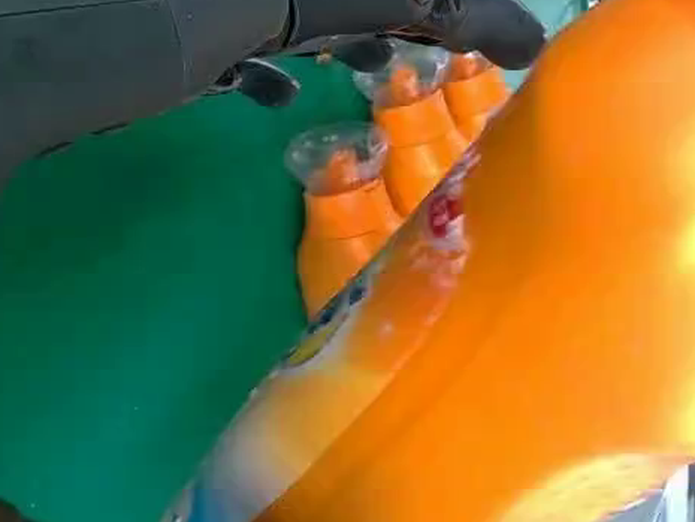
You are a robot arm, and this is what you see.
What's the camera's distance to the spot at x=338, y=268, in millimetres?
The camera is 370 mm from the spot at x=338, y=268.
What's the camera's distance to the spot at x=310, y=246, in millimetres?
The camera is 379 mm from the spot at x=310, y=246.
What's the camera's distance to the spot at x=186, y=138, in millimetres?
The camera is 327 mm from the spot at x=186, y=138.
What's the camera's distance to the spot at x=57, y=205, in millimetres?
The camera is 285 mm from the spot at x=57, y=205.
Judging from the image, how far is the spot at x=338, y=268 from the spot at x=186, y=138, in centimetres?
It comes to 11.0 cm.
